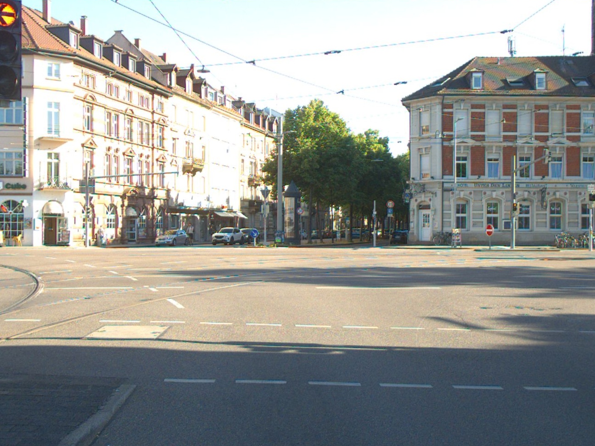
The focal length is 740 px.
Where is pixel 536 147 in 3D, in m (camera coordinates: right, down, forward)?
(18.72, -5.67, 58.31)

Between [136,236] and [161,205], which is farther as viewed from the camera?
[161,205]

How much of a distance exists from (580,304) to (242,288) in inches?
274

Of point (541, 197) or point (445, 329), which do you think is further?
point (541, 197)

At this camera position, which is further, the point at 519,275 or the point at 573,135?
the point at 573,135

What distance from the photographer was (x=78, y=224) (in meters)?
59.4

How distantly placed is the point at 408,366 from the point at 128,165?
6351 centimetres

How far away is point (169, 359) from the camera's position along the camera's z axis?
26.2 feet

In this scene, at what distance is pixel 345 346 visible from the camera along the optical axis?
358 inches

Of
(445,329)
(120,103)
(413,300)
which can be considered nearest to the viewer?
(445,329)

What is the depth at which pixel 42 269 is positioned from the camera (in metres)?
22.4

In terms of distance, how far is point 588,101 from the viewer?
58.5 m

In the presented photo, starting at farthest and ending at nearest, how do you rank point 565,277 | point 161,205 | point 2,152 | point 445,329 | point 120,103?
1. point 161,205
2. point 120,103
3. point 2,152
4. point 565,277
5. point 445,329

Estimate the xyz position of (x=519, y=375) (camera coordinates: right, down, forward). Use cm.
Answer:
(226, 148, 760)

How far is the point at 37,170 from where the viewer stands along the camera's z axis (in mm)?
56817

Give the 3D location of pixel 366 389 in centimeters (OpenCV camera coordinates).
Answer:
(63, 146, 684)

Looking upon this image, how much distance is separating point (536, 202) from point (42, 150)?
38.6m

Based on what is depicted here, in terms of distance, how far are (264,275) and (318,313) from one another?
7803mm

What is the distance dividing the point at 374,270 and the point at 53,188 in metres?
40.0

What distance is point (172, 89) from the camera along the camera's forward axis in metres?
76.4

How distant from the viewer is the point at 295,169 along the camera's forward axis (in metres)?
68.6

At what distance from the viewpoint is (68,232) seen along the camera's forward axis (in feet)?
190

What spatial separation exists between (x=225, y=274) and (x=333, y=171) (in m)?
49.3
